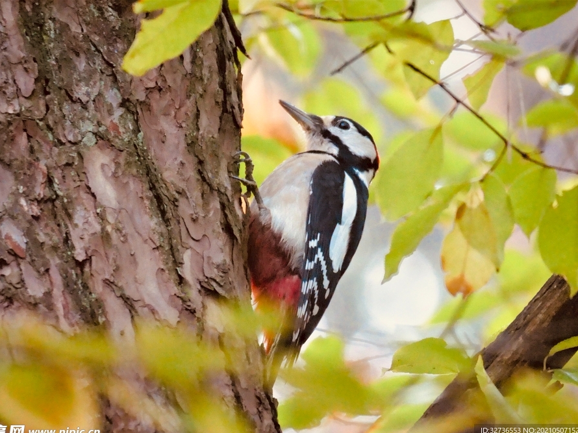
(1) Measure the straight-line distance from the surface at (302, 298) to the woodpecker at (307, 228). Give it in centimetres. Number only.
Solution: 6.2
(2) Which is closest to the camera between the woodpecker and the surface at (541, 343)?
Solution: surface at (541, 343)
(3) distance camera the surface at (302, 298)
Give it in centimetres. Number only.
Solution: 73.4
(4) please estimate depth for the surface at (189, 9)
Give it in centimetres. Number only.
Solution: 44.1
